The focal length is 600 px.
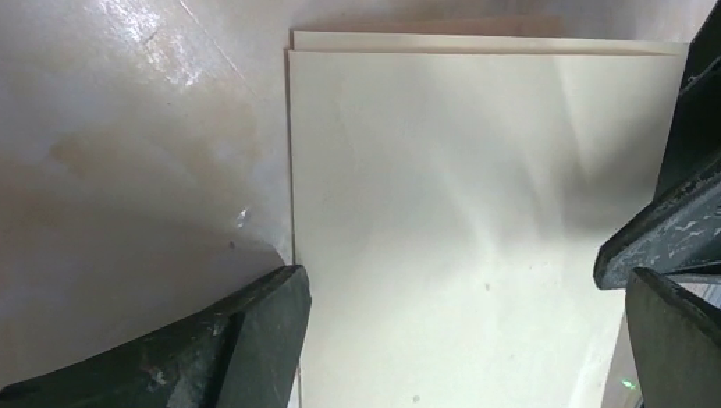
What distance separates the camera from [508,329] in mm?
182

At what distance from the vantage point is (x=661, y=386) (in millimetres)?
112

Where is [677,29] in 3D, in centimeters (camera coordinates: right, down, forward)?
(14.9, -8.2, 26.3)

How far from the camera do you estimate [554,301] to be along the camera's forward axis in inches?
7.14

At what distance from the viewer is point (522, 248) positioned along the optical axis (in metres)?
0.170

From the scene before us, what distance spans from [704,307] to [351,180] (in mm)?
84

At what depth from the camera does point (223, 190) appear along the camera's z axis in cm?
13.5

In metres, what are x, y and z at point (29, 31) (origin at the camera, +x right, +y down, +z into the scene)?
(-0.051, -0.027, 0.103)

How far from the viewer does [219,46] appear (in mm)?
123

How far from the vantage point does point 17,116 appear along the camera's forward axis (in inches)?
4.16

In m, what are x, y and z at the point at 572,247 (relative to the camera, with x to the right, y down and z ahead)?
(0.064, 0.013, 0.174)

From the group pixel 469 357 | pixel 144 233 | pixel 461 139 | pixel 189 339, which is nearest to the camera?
pixel 189 339

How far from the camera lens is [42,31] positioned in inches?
4.08

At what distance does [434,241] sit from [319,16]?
65mm

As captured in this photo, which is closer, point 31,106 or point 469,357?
point 31,106

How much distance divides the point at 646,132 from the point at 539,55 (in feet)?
0.140

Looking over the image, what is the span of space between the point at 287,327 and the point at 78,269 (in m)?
0.044

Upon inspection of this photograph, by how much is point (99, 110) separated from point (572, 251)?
0.128 metres

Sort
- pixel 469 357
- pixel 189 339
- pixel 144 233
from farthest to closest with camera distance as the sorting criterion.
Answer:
1. pixel 469 357
2. pixel 144 233
3. pixel 189 339

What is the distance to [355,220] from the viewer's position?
0.503ft

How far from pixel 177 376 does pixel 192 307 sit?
5.0 cm

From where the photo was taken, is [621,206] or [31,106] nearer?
[31,106]
